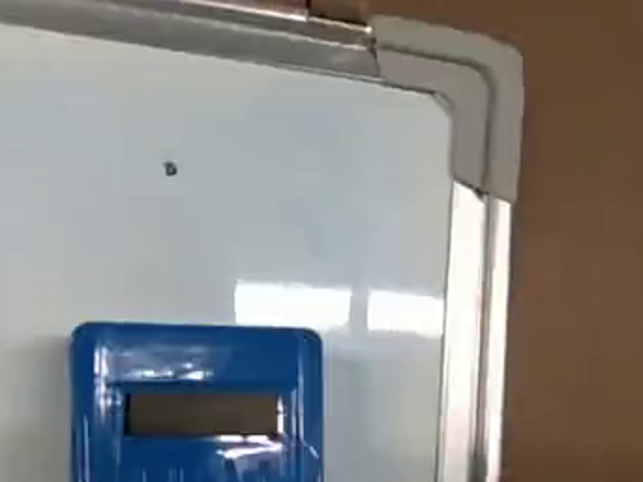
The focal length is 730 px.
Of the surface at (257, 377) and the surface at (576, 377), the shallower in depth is the surface at (257, 377).
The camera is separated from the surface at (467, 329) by 19.5 cm.
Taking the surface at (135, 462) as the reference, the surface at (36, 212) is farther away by 4.5 cm.
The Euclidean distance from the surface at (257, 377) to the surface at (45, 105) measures 9.3 cm.
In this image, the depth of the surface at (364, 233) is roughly 19.3 cm.
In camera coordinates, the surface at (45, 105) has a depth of 17.8 cm.
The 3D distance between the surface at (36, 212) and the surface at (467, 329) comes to 11.4 cm.
